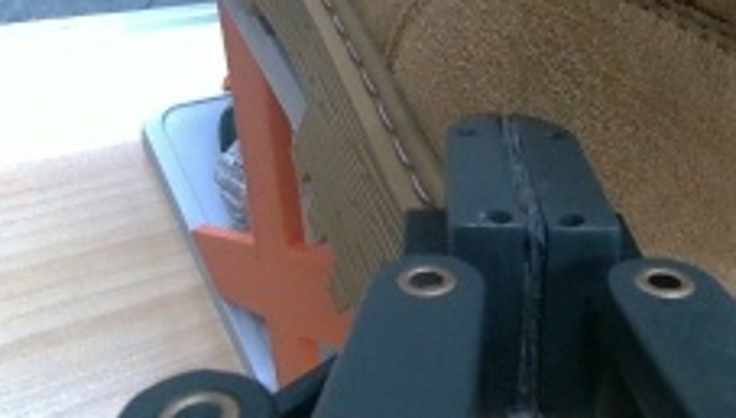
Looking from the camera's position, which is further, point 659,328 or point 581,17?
point 581,17

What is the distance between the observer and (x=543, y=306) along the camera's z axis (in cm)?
8.5

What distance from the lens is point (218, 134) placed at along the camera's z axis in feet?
1.24

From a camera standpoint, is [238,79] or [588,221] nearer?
[588,221]

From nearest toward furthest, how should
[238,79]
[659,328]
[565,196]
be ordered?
[659,328], [565,196], [238,79]

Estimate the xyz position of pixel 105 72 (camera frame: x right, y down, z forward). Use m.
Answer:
(-0.139, -0.074, 0.398)

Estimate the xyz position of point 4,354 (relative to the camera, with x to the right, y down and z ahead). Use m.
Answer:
(-0.145, 0.059, 0.307)

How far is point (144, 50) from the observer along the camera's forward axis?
41.3 cm

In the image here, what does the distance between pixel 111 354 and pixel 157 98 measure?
0.15m

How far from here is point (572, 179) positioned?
9.4 centimetres

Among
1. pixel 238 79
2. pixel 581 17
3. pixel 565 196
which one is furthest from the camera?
pixel 238 79

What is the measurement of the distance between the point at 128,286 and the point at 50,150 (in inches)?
3.33

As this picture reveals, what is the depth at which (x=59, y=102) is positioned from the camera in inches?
14.97

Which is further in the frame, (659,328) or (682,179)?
(682,179)

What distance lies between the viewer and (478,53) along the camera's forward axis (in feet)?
0.42

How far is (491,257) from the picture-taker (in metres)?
0.09

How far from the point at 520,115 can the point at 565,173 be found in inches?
1.20

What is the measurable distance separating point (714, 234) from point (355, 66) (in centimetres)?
8.3

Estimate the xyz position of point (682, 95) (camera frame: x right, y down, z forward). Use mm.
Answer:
(56, -20, 119)

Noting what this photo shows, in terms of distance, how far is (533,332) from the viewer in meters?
0.09

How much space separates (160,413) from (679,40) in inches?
3.89

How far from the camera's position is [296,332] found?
25.4 centimetres

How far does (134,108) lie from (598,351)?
13.80 inches
